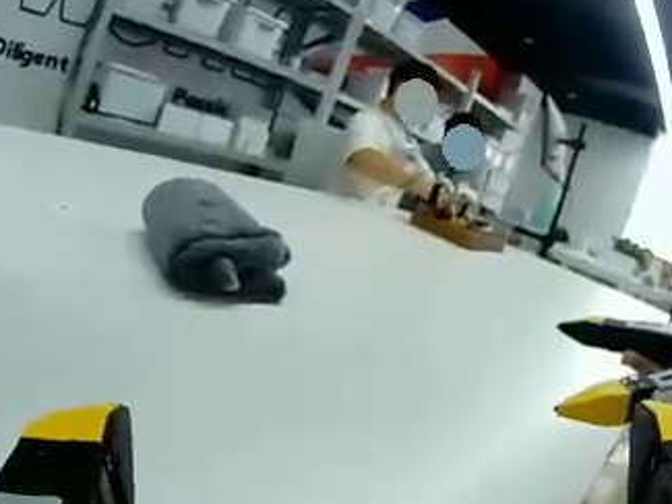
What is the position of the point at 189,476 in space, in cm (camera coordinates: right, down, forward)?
(-8.1, 12.1, 20.4)

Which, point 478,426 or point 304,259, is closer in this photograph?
point 478,426

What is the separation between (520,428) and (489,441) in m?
0.051

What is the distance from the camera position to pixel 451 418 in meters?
0.345

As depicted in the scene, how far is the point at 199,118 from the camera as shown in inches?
97.54

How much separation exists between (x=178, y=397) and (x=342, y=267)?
453 mm

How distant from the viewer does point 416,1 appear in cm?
373.4

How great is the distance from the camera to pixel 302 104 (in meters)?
3.325

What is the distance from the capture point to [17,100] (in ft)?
6.466

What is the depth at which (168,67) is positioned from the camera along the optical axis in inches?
100.51

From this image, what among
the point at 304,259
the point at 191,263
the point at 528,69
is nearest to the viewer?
the point at 191,263

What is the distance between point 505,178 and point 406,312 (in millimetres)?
4791

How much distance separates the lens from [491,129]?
474.0 centimetres

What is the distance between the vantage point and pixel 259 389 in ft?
1.020

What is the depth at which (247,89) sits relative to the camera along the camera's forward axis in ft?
9.836

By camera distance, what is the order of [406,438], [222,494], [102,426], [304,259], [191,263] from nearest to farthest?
1. [102,426]
2. [222,494]
3. [406,438]
4. [191,263]
5. [304,259]

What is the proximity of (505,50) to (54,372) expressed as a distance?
17.520ft

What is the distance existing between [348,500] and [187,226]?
1.007ft

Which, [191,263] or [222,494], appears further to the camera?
[191,263]

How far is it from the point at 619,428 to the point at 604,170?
6.171 meters

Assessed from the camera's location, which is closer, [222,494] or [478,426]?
[222,494]

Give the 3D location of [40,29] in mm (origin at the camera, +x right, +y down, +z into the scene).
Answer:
(-1782, -1235, 1892)

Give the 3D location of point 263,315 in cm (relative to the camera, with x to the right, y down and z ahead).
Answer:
(-7.3, 6.4, 43.7)
